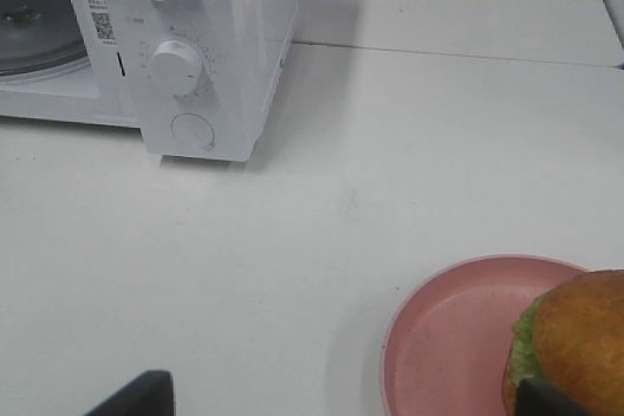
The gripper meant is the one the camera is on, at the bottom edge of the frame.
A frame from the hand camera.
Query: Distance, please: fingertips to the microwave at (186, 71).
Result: ~37.4 centimeters
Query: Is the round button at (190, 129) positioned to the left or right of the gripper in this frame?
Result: left
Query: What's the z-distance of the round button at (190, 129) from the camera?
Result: ~48.4 centimeters
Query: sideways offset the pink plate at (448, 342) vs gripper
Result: right: 7.2 centimeters
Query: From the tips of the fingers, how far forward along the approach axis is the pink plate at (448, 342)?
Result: ~25.3 centimeters
